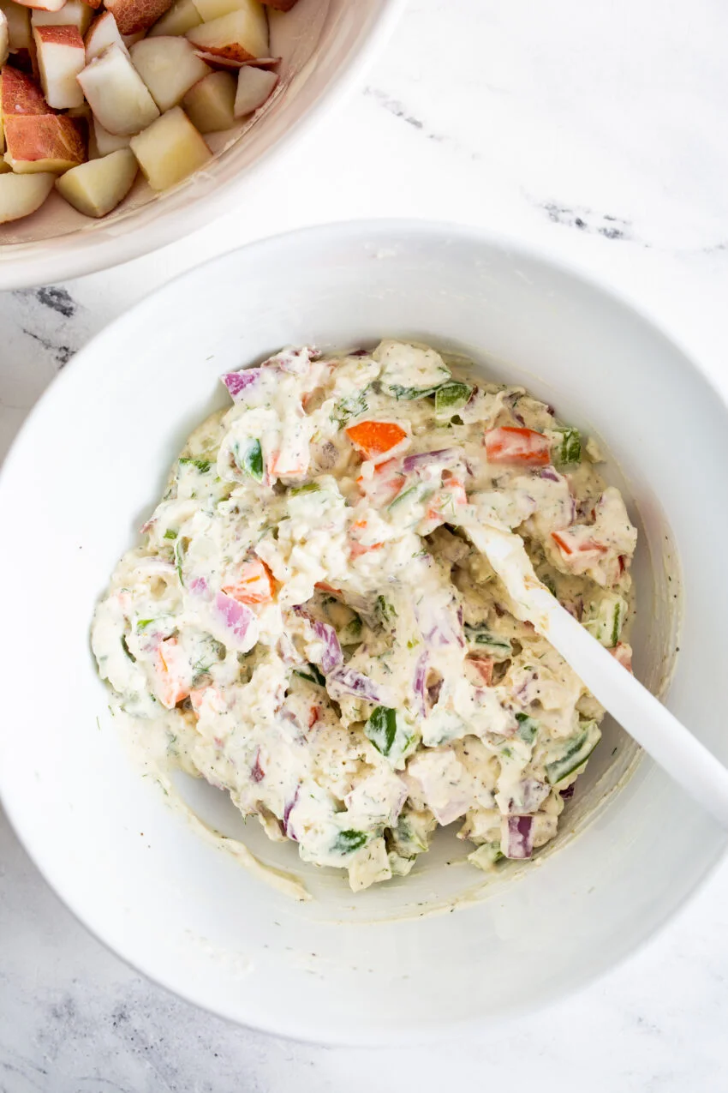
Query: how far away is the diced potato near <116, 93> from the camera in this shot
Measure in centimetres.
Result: 43.1 cm
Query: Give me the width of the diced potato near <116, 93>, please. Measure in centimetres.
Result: 1.8 cm
